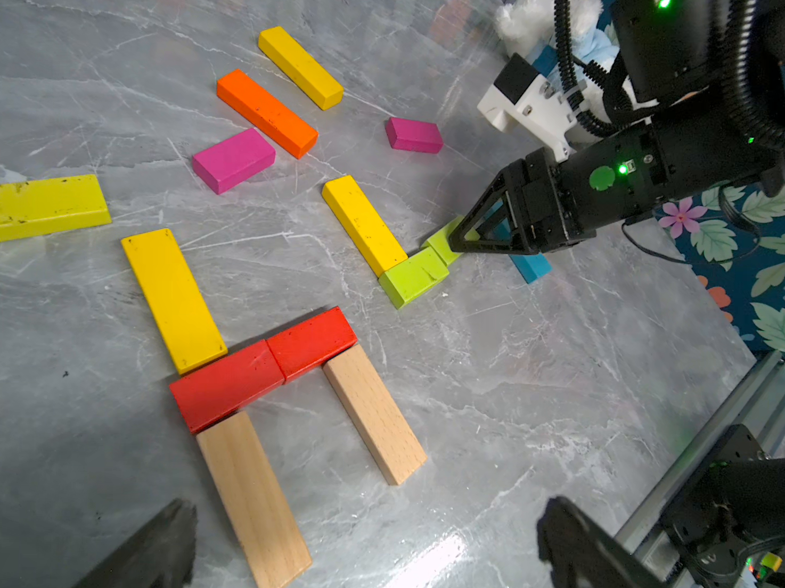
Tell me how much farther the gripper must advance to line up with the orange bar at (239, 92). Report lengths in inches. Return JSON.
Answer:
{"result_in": 11.7}
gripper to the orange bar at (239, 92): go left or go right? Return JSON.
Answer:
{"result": "left"}
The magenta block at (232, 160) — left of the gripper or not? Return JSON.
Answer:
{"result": true}
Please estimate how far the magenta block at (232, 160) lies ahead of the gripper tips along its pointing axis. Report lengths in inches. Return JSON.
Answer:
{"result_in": 9.4}
